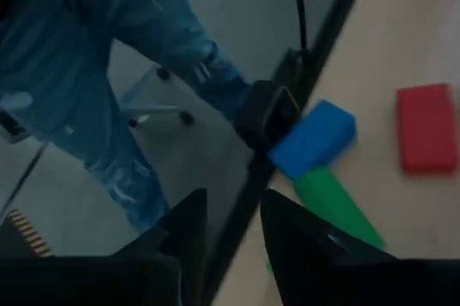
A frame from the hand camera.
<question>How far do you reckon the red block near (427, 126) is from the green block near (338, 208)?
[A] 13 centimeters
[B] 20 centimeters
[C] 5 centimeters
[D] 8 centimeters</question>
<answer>D</answer>
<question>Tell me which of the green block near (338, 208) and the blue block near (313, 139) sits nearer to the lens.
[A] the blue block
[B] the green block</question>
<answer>B</answer>
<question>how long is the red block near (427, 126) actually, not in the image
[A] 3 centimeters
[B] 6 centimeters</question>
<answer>B</answer>
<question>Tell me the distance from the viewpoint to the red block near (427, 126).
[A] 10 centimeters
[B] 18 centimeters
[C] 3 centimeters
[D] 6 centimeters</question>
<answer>B</answer>
